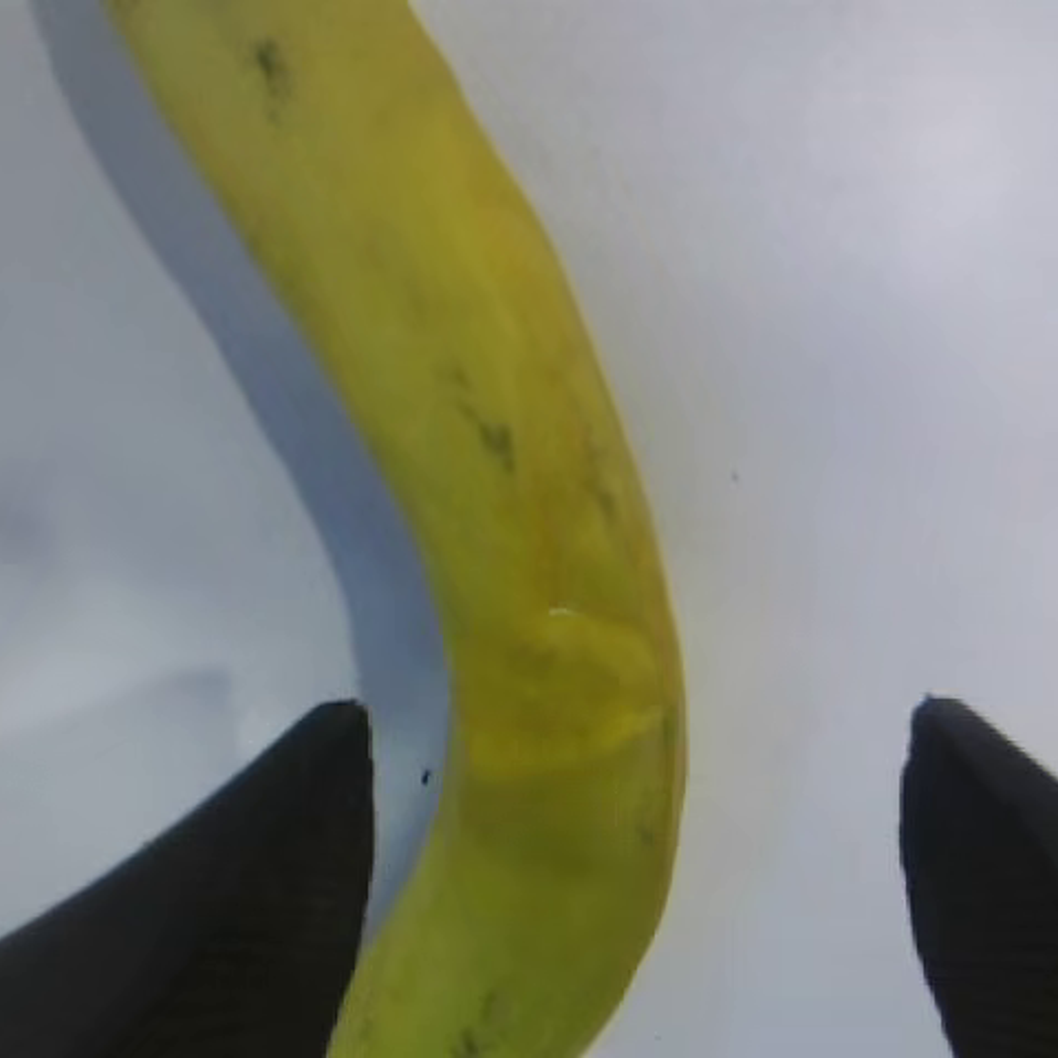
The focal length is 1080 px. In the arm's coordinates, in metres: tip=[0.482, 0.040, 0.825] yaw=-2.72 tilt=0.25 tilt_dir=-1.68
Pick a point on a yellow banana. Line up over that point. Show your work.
Yellow banana: pixel (327, 126)
Spot straight below the gripper: (619, 716)
Offset right in the image ≈ -0.034 m
Offset up in the image ≈ 0.071 m
Image right, in the arm's axes = (cos(yaw), sin(yaw)) = (cos(-2.72), sin(-2.72)) = (-0.912, -0.409)
Image up, in the arm's axes = (-sin(yaw), cos(yaw)) = (0.409, -0.912)
Move = offset right × image right + offset up × image up = -0.034 × (-0.912, -0.409) + 0.071 × (0.409, -0.912) = (0.060, -0.051) m
Goal = tip + move = (0.482, 0.040) + (0.060, -0.051) = (0.542, -0.011) m
Length of the move = √(0.060² + (-0.051)²) = 0.079 m
Lined up before moving (within 0.02 m)? 0.079 ≥ 0.02, so no
